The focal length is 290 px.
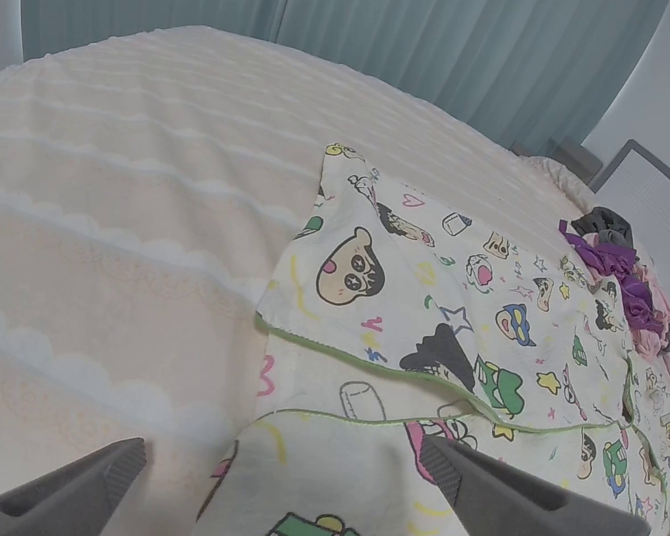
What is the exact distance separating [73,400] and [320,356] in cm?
10.9

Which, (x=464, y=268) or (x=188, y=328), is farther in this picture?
(x=464, y=268)

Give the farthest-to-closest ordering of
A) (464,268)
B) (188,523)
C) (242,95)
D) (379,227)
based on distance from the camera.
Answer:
(242,95)
(464,268)
(379,227)
(188,523)

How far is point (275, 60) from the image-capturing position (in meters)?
0.66

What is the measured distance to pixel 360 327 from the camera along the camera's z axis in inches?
6.36

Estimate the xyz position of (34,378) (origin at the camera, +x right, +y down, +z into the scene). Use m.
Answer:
(-0.117, 0.042, 0.073)

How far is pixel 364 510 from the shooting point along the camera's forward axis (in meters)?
0.09

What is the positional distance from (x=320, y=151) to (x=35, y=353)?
30.6 centimetres

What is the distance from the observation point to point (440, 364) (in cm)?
15.2

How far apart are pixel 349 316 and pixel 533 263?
11.89 inches

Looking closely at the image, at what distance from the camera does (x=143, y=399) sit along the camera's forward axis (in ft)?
0.30

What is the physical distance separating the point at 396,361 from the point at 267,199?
0.473 ft

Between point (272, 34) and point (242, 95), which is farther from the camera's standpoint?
point (272, 34)

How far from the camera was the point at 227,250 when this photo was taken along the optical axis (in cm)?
16.2

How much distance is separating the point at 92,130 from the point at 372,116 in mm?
469

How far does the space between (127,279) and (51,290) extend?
0.129 feet

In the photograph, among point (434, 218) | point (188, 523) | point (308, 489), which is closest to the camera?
point (188, 523)

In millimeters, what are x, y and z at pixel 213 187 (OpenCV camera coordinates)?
(-86, -60, 198)

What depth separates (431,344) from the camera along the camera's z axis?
16.3 centimetres

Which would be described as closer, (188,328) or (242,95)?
(188,328)

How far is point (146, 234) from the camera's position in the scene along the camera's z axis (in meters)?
0.15

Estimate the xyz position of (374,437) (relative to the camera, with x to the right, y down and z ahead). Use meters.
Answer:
(0.019, 0.073, 0.116)

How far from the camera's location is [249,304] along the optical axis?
0.14 m
